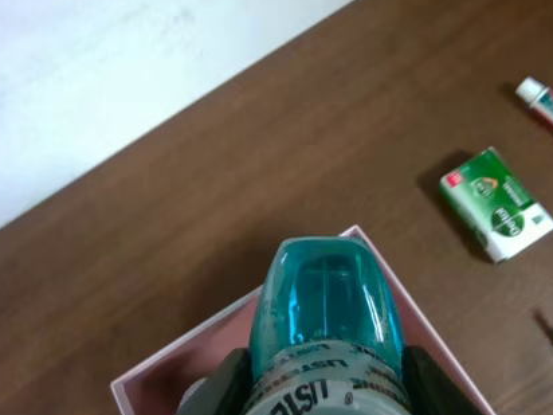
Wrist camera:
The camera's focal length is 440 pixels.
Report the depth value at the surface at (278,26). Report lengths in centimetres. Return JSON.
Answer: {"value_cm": 45.2}
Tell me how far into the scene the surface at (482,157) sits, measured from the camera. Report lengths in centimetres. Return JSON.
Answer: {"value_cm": 36.3}
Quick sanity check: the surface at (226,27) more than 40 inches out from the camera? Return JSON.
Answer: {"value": false}
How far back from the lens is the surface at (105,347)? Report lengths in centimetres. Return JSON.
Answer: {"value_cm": 39.4}
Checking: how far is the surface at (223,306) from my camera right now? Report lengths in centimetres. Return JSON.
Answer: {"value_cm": 38.7}
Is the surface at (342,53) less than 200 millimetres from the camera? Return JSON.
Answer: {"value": false}
